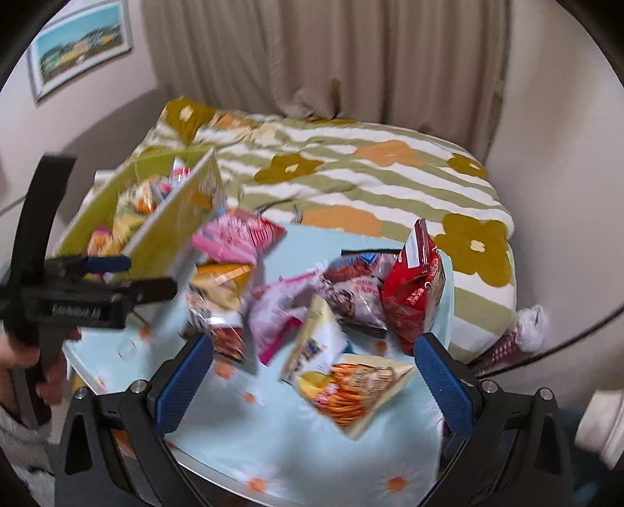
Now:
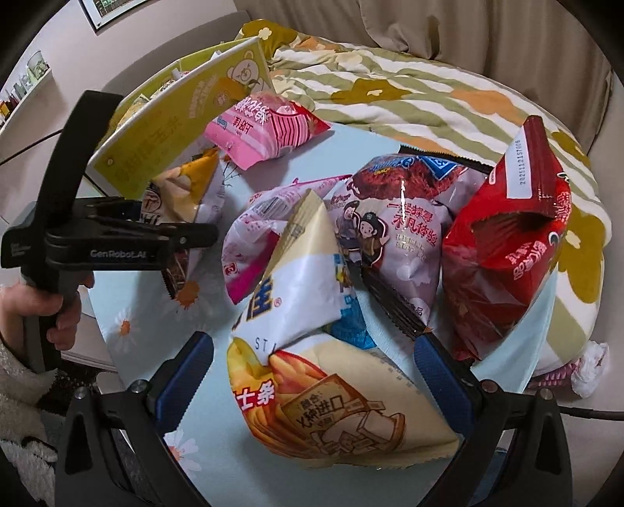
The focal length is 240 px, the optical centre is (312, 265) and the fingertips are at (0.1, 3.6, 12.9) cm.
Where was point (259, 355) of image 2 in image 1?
[324, 371]
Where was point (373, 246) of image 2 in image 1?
[347, 305]
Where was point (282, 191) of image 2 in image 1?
[283, 289]
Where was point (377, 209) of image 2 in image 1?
[344, 286]
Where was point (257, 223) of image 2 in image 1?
[284, 313]
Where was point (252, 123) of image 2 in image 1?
[238, 238]
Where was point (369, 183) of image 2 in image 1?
[336, 276]
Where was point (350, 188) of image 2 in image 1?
[323, 281]
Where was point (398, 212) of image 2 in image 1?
[355, 285]
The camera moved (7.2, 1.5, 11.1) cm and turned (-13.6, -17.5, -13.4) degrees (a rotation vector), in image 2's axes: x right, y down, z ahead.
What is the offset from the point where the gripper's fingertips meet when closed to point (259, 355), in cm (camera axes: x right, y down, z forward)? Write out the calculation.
In image 1: (324, 371)
Lens distortion: small
Corrected for the turn = (324, 371) rotated by (13.6, 17.5, 13.4) degrees = (378, 320)
Disparity in x = 378 - 259 = 119 px
Pixels from centre = 378 - 312 = 66 px
Depth = (focal length · move right - pixels from centre · move ahead) / disparity = (240 · 7.2 - 66 · 11.1) / 119 = (1728 - 732.6) / 119 = 995.4 / 119 = 8.4 cm
Right of the camera ≈ -2.0 cm
Down from the camera ≈ 3.3 cm
From the fingertips = (right, down, depth) - fingertips = (-2.0, 3.3, 8.4) - (0.1, 3.6, 12.9) = (-2.1, -0.3, -4.5) cm
Between the fingers? maybe
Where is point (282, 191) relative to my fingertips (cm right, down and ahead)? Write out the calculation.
In image 1: (283, 289)
Lens distortion: small
Corrected for the turn = (283, 289) rotated by (13.6, 17.5, 13.4) degrees = (359, 233)
Disparity in x = 359 - 282 = 77 px
Pixels from centre = 359 - 312 = 47 px
Depth = (focal length · move right - pixels from centre · move ahead) / disparity = (240 · 7.2 - 47 · 11.1) / 77 = (1728 - 521.7) / 77 = 1206.3 / 77 = 15.7 cm
Right of the camera ≈ -2.0 cm
Down from the camera ≈ -5.1 cm
From the fingertips = (right, down, depth) - fingertips = (-2.0, -5.1, 15.7) - (0.1, 3.6, 12.9) = (-2.1, -8.7, 2.8) cm
Between the fingers? no
